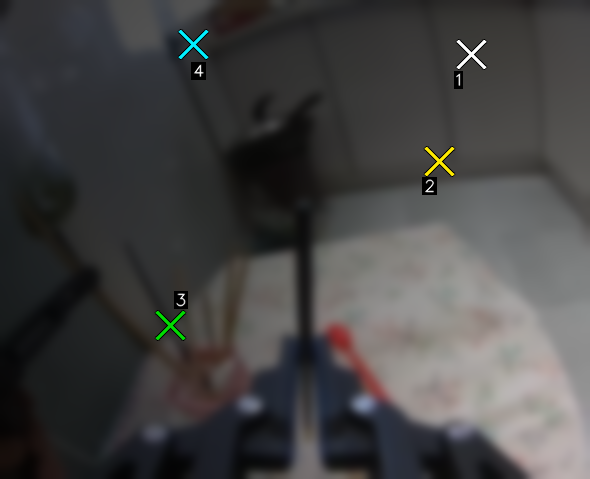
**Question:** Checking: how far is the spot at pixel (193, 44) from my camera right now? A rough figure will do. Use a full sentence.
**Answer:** The photo places the spot at pixel (193, 44) at a depth of 918 mm.

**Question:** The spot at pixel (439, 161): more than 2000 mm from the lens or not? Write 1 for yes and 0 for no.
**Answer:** 0

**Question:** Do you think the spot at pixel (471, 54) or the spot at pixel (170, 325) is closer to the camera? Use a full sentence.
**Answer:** Between the spot at pixel (471, 54) and the spot at pixel (170, 325), the one that comes first in depth is the spot at pixel (170, 325).

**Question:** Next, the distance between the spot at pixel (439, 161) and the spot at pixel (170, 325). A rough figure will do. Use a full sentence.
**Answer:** From the spot at pixel (439, 161) to the spot at pixel (170, 325) it is 1123 mm.

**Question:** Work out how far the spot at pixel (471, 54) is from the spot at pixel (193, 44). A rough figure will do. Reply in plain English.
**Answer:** Straight-line distance, the spot at pixel (471, 54) to the spot at pixel (193, 44): 971 mm.

